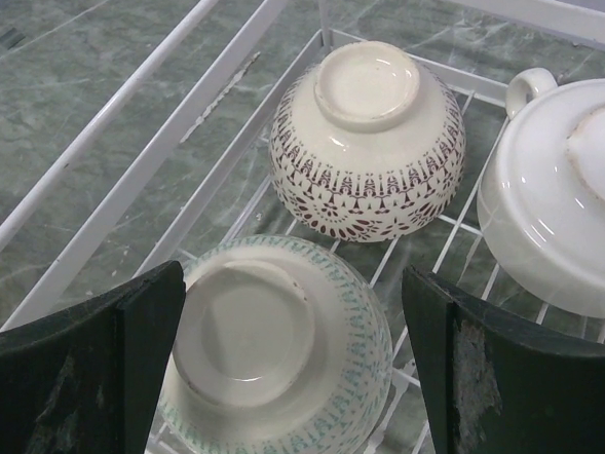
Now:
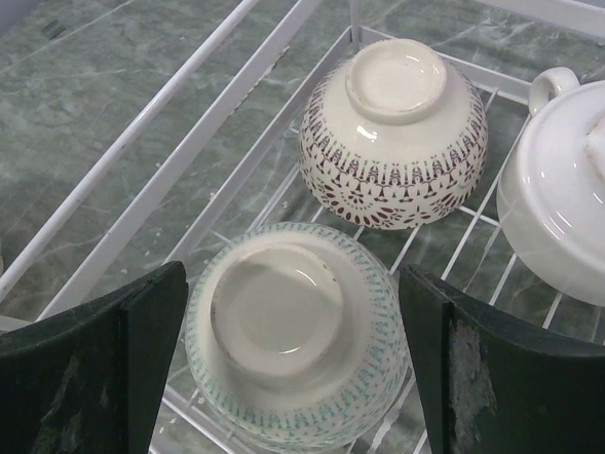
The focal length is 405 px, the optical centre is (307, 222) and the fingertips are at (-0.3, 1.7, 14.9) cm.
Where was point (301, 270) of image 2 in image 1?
[269, 289]
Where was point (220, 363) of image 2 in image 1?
[181, 391]
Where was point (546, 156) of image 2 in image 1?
[527, 161]
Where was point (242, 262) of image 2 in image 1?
[207, 280]
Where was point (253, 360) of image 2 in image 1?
[216, 388]
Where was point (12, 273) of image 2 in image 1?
out of view
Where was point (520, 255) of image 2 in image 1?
[503, 264]
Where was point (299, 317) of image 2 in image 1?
[267, 341]
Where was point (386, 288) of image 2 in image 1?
[364, 305]
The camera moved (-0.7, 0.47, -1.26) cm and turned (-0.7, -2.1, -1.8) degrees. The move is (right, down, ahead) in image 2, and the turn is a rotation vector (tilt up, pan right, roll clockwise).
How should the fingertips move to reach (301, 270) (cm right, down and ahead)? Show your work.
Same point in image 1: (269, 289)
Lens distortion: small
Corrected for the turn = (269, 289) rotated by (0.7, 2.1, 1.8) degrees = (282, 283)
Parallax in x = 282 - 301 = -19 px
Pixels from centre = 282 - 307 = -25 px
Depth = (focal length * move right - pixels from centre * move ahead) / parallax = (405 * (-0.7) - (-25) * (-1.26)) / (-19) = (-283.5 - 31.5) / (-19) = -315 / (-19) = 16.6 cm
Right of the camera = (x - centre x) * depth / focal length = (301 - 307) * 16.6 / 405 = -0.2 cm
Down from the camera = (y - centre y) * depth / focal length = (270 - 222) * 16.6 / 405 = 2.0 cm
Offset = (right, down, depth) - fingertips = (-0.2, 2.0, 16.6) - (-0.3, 1.7, 14.9) = (0.1, 0.3, 1.7) cm
If I closed now, would that point be between the fingertips? maybe
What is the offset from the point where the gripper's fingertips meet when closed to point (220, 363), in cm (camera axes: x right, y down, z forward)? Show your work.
Same point in image 1: (181, 391)
Lens distortion: small
Corrected for the turn = (181, 391) rotated by (0.7, 2.1, 1.8) degrees = (193, 380)
Parallax in x = 193 - 220 = -27 px
Pixels from centre = 193 - 307 = -114 px
Depth = (focal length * move right - pixels from centre * move ahead) / parallax = (405 * (-0.7) - (-114) * (-1.26)) / (-27) = (-283.5 - 143.64) / (-27) = -427.14 / (-27) = 15.8 cm
Right of the camera = (x - centre x) * depth / focal length = (220 - 307) * 15.8 / 405 = -3.4 cm
Down from the camera = (y - centre y) * depth / focal length = (363 - 222) * 15.8 / 405 = 5.5 cm
Offset = (right, down, depth) - fingertips = (-3.4, 5.5, 15.8) - (-0.3, 1.7, 14.9) = (-3.1, 3.8, 0.9) cm
If I closed now, would that point be between the fingertips? no
